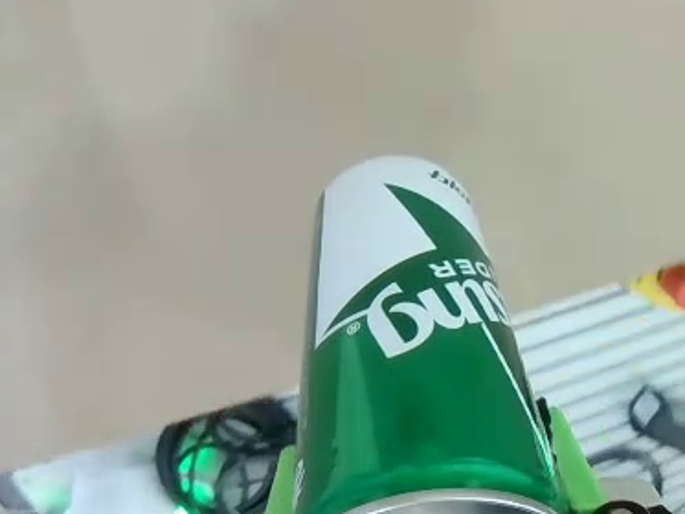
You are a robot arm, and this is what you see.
> I want to know how far the surface at (x=439, y=213) is from the camera. Answer in inches. Leave out the unit.
6.6
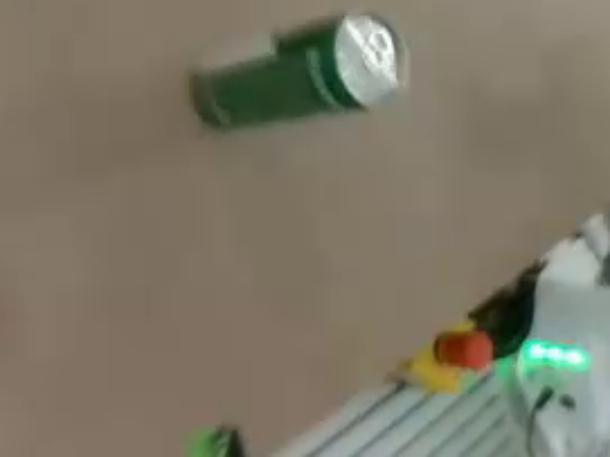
> I want to know how far the surface at (x=536, y=350) is from the camera. Answer in inches. Leave out the unit.
34.7
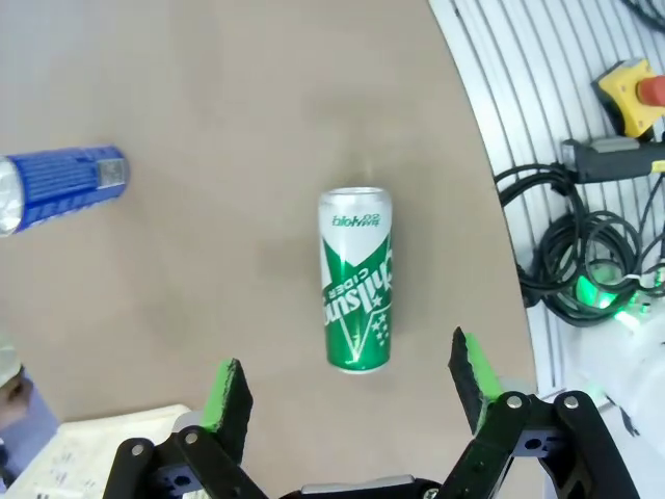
> I want to know how far the blue can at (x=62, y=187) is from the camera. Answer in inches. Leave out the unit.
8.1
